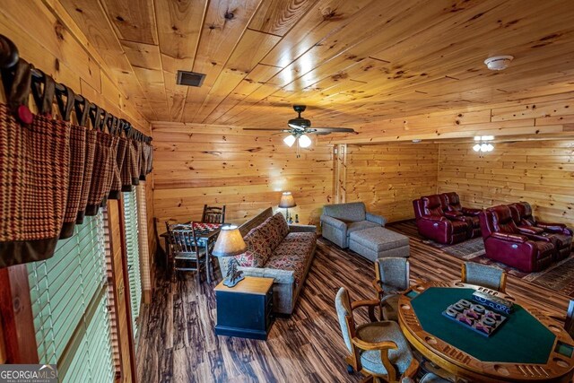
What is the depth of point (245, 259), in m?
3.48
